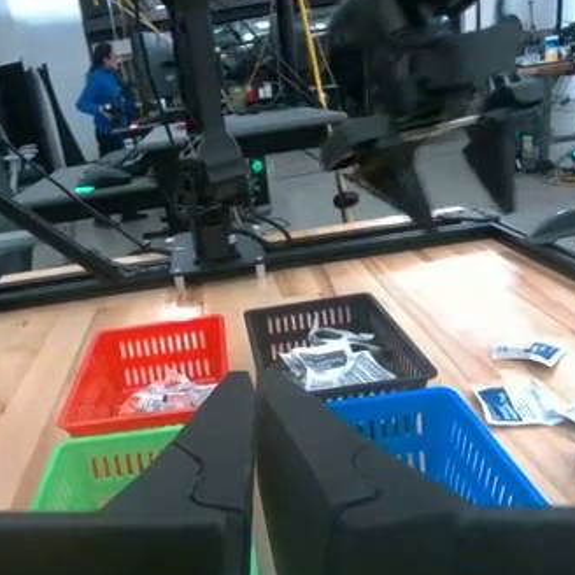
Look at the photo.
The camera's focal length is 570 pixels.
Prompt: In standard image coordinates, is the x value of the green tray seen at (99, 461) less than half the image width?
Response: Yes.

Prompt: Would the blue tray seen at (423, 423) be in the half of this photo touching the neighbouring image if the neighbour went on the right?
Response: Yes.

